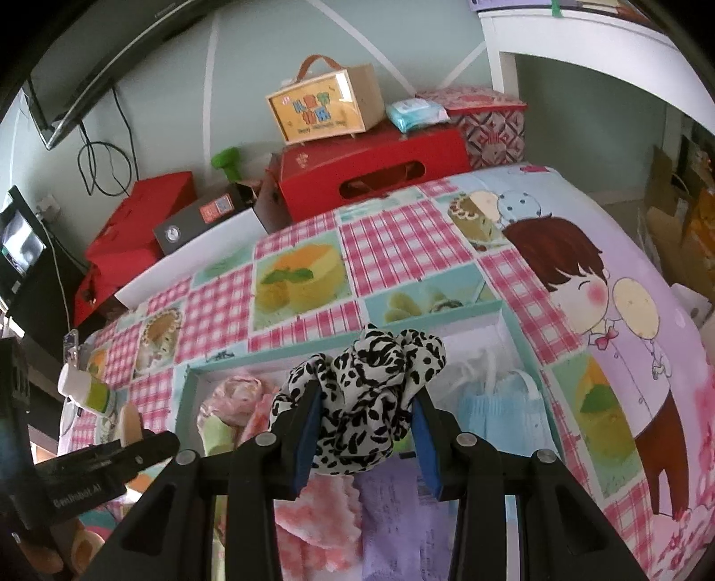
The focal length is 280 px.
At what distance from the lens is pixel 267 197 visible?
44.7cm

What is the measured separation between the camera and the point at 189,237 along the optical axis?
0.390m

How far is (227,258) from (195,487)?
1.238 feet

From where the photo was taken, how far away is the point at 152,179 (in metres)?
0.489

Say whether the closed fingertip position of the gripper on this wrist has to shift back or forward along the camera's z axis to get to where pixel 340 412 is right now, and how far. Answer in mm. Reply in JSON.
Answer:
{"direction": "back", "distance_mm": 27}

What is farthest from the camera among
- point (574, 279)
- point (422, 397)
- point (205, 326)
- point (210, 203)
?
point (210, 203)

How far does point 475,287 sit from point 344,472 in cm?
19.1

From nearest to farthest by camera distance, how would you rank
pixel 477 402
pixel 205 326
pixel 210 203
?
pixel 477 402 < pixel 205 326 < pixel 210 203

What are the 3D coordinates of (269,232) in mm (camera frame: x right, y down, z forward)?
(-153, -137, 423)

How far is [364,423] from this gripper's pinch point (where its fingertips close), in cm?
2.7

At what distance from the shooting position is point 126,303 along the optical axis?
17.48 inches

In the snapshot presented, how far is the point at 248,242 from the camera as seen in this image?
1.370ft

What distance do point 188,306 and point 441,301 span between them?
0.335 metres

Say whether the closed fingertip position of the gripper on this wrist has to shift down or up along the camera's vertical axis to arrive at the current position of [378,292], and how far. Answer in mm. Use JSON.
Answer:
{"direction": "up", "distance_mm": 57}

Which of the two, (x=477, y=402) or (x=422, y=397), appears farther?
(x=477, y=402)

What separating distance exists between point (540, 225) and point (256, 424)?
32.9 cm

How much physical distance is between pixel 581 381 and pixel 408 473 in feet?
0.471

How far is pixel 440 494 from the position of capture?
62mm

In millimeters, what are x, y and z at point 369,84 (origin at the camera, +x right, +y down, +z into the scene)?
(13, -426, 375)

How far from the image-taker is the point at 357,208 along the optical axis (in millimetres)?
349

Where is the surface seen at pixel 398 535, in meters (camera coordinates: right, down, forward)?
(0.021, 0.128, 0.120)

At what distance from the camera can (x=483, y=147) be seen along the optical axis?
17.65 inches

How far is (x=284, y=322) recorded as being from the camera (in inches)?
10.57

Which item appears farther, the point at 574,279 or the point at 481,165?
the point at 481,165

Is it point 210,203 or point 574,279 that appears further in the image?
point 210,203

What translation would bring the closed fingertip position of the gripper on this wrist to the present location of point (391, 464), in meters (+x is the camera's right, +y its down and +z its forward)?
(0.016, 0.051, 0.015)

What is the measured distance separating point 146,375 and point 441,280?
0.393m
